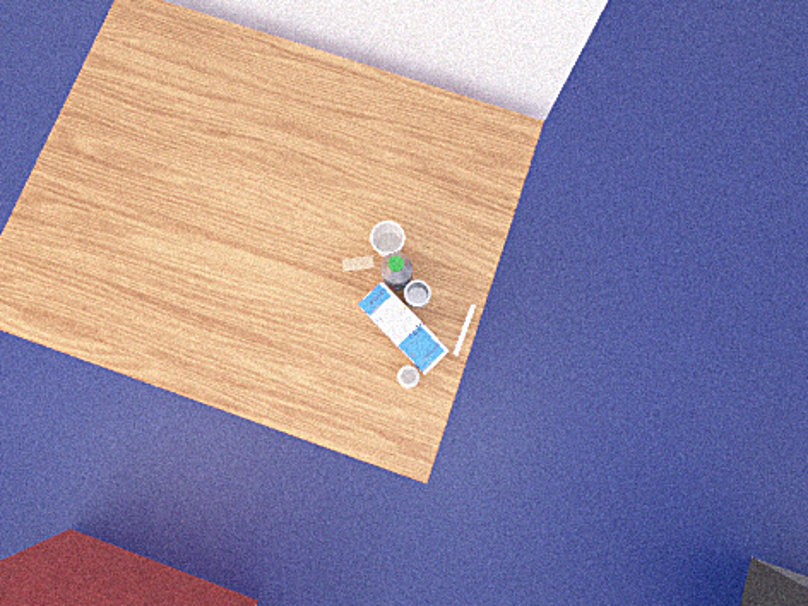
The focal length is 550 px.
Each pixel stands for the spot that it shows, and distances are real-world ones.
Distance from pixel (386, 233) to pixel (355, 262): 9.3 centimetres
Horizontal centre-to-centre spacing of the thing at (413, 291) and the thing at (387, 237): 13.2 centimetres
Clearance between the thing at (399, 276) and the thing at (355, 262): 2.3 centimetres
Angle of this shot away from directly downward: 7°
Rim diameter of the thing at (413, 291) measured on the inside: 4.6 centimetres
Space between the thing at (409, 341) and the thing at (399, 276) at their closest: 1.2 centimetres
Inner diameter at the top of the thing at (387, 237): 6.5 centimetres
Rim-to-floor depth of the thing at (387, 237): 6.3 centimetres
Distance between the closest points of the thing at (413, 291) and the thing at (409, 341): 1.4 centimetres
